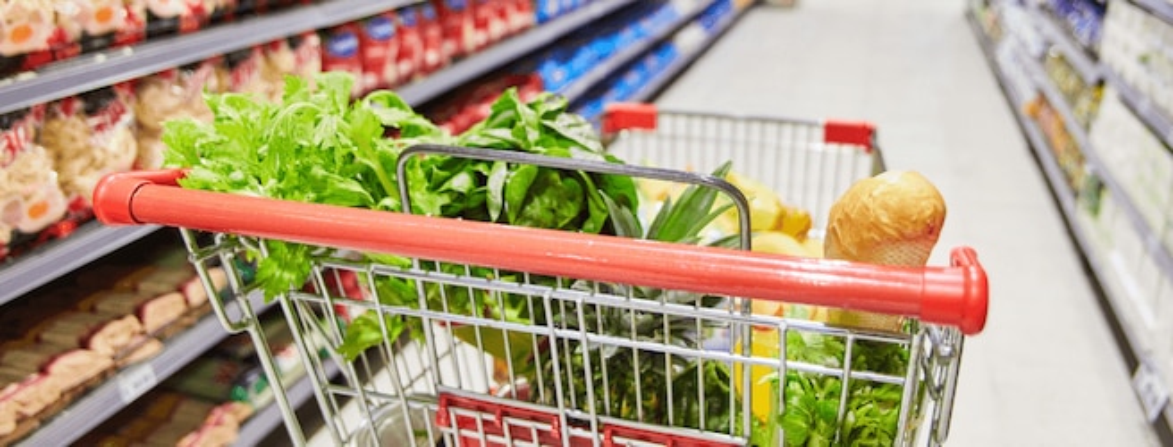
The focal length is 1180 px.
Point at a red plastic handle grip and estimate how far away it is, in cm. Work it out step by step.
Pixel: (567, 249)
Edge pixels: (95, 199), (982, 299)
Apparent span = sqrt((982 - 95)^2 + (299 - 199)^2) = 893 px
True span: about 52.0 cm
Depth = focal length * true span / apparent span = 1180 * 52.0 / 893 = 68.7 cm
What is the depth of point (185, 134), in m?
0.819
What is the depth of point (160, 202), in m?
0.765
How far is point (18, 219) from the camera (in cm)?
103.4
